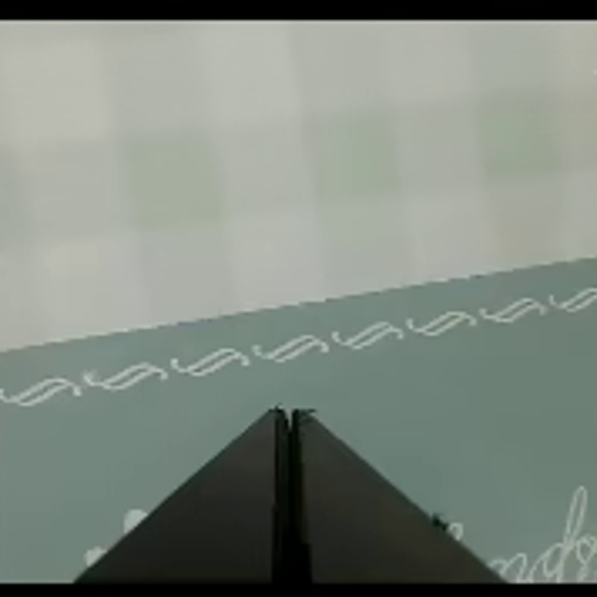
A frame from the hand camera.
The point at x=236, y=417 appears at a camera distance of 348 millimetres.
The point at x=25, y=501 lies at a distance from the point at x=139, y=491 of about 46 millimetres.
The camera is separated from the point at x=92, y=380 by 334 millimetres.
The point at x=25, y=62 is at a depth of 325 millimetres.
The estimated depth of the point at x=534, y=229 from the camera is 378 millimetres.
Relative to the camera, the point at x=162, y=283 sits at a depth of 340 millimetres.
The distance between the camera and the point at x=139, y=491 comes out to 339 millimetres.
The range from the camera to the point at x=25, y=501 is 328 millimetres.
